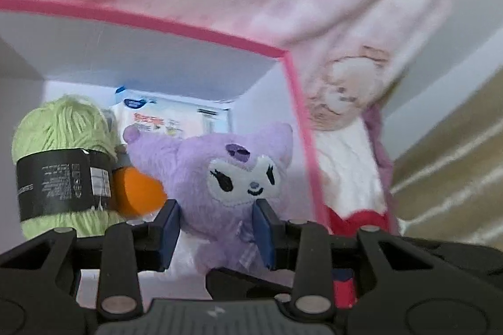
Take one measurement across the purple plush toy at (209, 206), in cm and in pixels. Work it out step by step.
Actual size ~ 6.6 cm
Edge pixels: (208, 134), (210, 268)
Size in pixels = sqrt((210 - 208)**2 + (268 - 134)**2) = 134 px
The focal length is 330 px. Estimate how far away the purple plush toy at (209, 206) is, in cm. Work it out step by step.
Depth = focal length * actual size / size in pixels = 330 * 6.6 / 134 = 16.3 cm
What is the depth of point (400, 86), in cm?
79.5
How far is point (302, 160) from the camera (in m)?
0.265
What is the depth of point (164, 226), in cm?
11.1
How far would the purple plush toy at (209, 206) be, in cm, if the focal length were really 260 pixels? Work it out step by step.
Depth = focal length * actual size / size in pixels = 260 * 6.6 / 134 = 12.8 cm
